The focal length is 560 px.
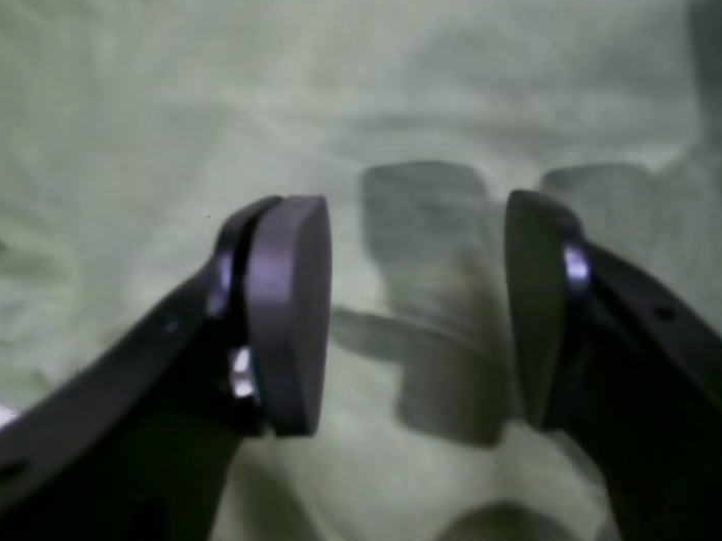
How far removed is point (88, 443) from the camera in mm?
61

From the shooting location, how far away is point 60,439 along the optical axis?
6.3 centimetres

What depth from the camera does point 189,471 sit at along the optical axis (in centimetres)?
7.9

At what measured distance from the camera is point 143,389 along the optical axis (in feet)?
0.228

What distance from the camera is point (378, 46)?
174 millimetres

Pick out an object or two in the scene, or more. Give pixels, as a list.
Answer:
- T-shirt [408,63]

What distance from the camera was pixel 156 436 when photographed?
72 mm

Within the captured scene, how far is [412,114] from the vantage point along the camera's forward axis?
173 mm
